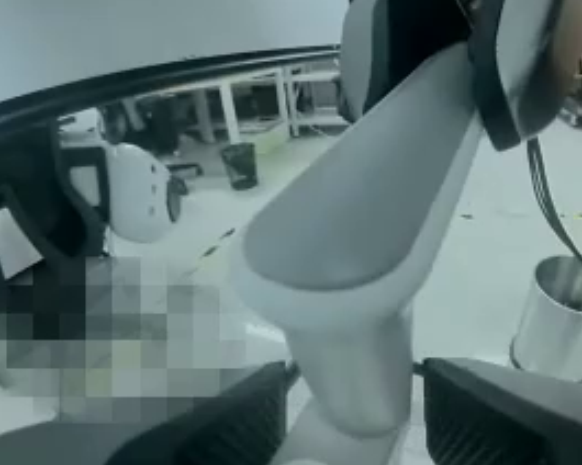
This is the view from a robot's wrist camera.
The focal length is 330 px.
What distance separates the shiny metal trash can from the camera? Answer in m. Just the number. 0.59
